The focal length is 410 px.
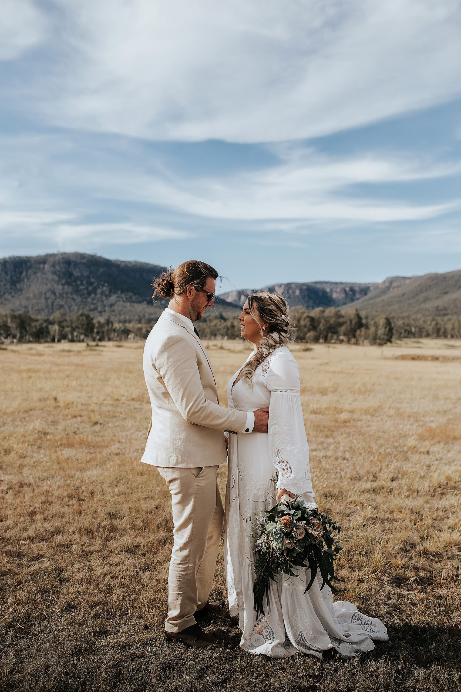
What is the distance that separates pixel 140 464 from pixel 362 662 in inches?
207

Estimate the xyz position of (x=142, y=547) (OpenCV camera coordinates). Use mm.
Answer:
(-1074, 2449, 4938)

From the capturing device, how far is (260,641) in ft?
10.8

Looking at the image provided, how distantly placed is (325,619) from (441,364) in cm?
3984

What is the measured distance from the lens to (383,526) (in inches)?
220

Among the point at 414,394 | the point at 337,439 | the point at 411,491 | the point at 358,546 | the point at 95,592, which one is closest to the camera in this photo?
the point at 95,592

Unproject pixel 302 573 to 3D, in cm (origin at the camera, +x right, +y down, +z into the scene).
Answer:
(57, 182, 324)

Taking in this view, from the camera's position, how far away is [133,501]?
6.19 metres

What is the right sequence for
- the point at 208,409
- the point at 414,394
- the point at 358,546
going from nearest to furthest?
the point at 208,409
the point at 358,546
the point at 414,394

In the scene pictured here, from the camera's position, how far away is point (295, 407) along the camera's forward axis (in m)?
3.17

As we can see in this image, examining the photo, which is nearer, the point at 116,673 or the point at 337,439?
the point at 116,673

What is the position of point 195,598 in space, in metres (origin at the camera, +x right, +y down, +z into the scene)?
(-0.29, 2.10, 3.38)

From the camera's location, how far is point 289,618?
327 cm

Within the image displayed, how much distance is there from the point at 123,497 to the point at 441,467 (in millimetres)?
6025

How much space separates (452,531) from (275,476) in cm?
371

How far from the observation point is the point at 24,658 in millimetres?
3188

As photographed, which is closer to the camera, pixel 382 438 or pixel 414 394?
pixel 382 438

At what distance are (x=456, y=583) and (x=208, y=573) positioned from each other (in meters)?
2.81

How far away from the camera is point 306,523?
3.07 m

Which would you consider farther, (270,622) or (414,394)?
(414,394)

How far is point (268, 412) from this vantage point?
327 centimetres

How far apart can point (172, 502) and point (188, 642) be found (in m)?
1.20

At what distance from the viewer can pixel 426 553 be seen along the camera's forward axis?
16.4 ft
